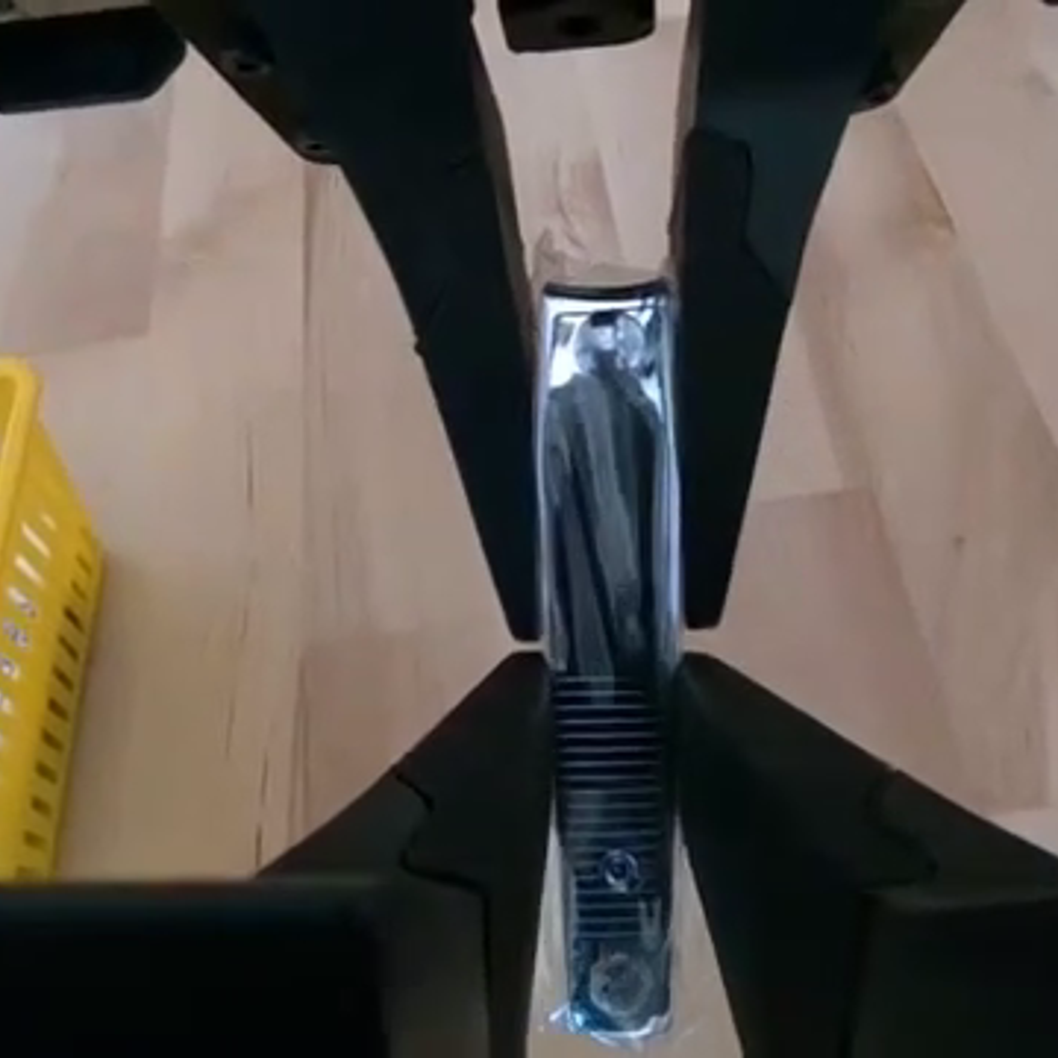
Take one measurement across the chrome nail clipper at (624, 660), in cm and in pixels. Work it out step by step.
True size ≈ 1.4 cm
Endpoints: (546, 662), (676, 659)
Apparent size = √((676 − 546)² + (662 − 659)²) = 130 px
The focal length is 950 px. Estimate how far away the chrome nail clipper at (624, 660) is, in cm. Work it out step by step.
Distance from the camera = focal length × true size / apparent size = 950 × 1.4 / 130 = 10.2 cm
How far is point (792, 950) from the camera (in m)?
0.070
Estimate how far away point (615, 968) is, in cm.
10.7
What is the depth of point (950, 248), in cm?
25.9
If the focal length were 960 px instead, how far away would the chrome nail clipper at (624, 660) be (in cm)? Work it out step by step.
Distance from the camera = focal length × true size / apparent size = 960 × 1.4 / 130 = 10.3 cm
